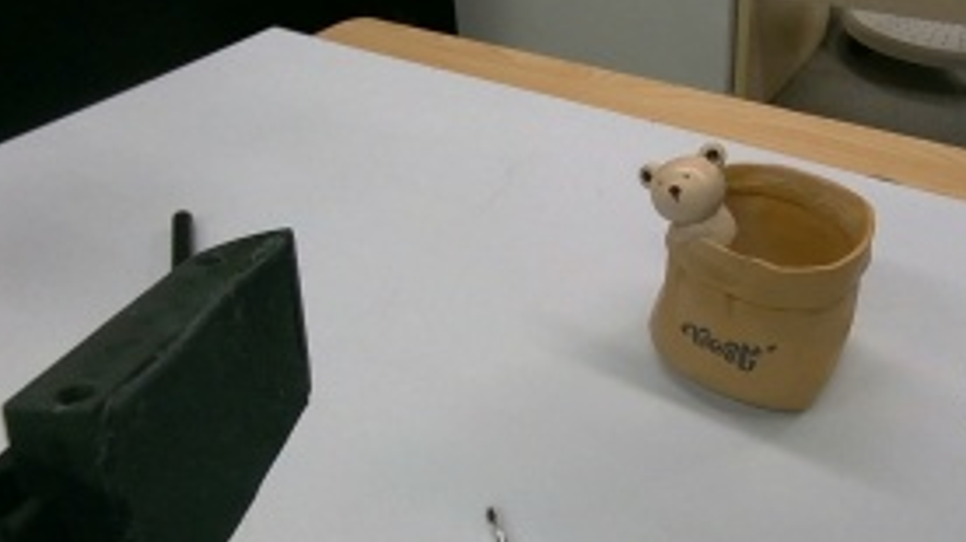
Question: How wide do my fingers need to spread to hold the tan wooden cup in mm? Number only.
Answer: 70

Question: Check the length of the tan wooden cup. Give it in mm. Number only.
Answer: 98

